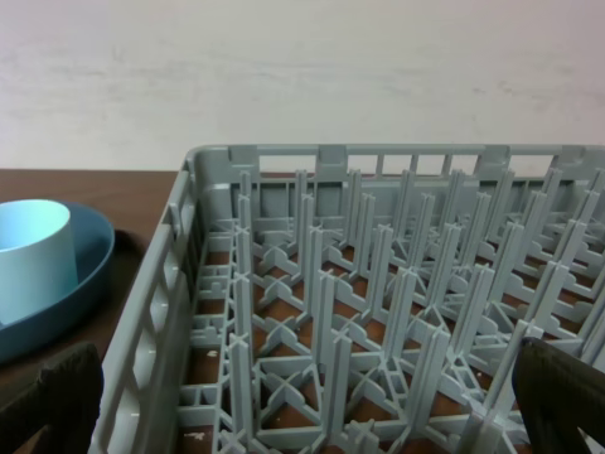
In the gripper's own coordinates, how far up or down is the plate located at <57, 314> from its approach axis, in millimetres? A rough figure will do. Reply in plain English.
For the arm to point straight at the plate located at <57, 314>, its up/down shift in the end effector's frame is 108 millimetres down.
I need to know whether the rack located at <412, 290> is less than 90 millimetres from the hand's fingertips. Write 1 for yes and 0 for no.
0
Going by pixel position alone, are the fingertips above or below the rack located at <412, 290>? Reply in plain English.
The fingertips appear below the rack located at <412, 290> in the shot.
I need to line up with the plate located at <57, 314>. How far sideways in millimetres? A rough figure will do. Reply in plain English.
In the left-right direction, the plate located at <57, 314> is displaced from the claw by 180 millimetres to the left.
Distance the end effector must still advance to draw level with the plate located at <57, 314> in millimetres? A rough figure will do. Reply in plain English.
The remaining forward travel before the fingers are even with the plate located at <57, 314> is 165 millimetres.
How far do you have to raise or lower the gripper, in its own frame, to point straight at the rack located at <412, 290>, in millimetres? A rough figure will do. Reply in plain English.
The up/down move of the end effector in its own frame that lines it up with the rack located at <412, 290> is 84 millimetres down.
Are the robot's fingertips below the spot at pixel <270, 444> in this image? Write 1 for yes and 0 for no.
0.
